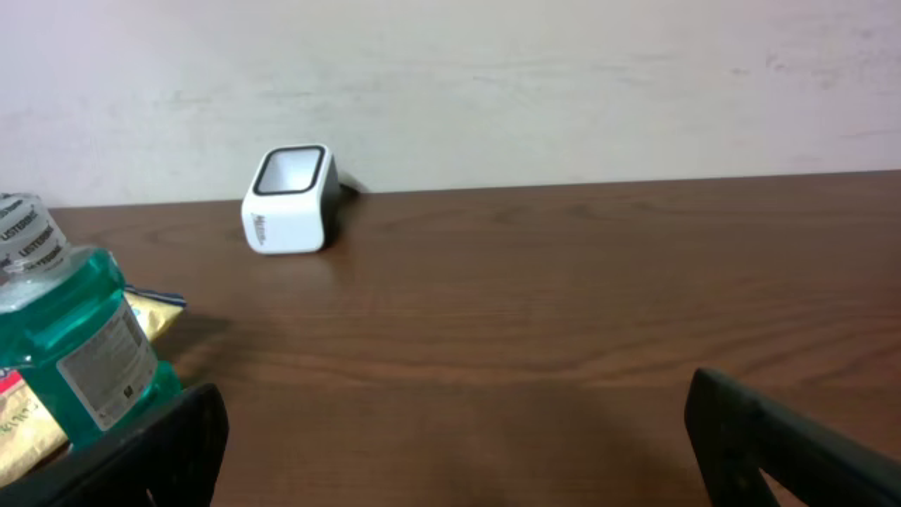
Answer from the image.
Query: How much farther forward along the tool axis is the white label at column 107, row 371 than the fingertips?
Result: Something like 13.5 cm.
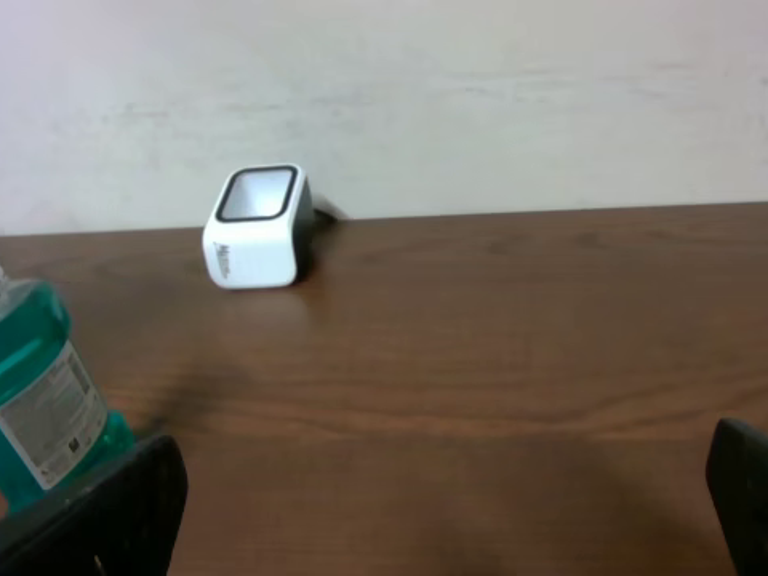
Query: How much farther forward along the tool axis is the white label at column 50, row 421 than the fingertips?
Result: Something like 13.5 cm.
